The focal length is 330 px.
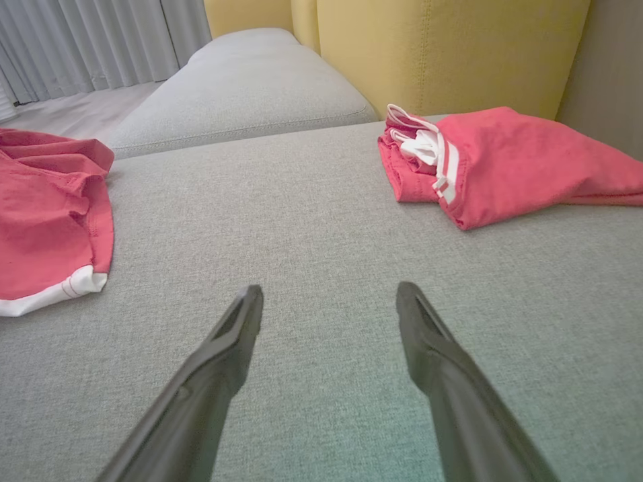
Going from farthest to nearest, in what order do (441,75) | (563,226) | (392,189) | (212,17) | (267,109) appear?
(212,17), (267,109), (441,75), (392,189), (563,226)

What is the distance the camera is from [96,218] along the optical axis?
0.874 ft

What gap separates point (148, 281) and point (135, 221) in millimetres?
77

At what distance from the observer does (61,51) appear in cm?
315.6

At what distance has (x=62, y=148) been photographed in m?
0.322

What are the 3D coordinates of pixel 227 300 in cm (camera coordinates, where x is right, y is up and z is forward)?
(-5.6, -3.5, 19.3)

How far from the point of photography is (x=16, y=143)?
302mm

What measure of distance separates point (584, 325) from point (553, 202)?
0.104 meters

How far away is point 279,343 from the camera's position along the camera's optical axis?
6.70 inches

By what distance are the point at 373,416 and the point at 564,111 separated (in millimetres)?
723

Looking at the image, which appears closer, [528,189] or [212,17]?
[528,189]

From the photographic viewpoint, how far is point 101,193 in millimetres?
297

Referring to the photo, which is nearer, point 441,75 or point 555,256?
point 555,256

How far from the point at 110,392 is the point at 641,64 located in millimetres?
751

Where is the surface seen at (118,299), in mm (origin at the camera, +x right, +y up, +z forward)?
(-124, -36, 200)

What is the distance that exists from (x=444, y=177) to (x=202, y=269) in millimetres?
174

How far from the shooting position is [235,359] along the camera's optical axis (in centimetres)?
7.9

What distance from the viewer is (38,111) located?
9.288ft

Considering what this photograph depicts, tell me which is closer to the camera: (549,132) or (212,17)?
(549,132)

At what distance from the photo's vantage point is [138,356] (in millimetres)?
170

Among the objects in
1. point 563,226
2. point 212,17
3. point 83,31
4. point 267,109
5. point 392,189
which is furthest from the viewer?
point 83,31

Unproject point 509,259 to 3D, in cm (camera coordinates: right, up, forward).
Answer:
(11.9, -1.2, 20.7)
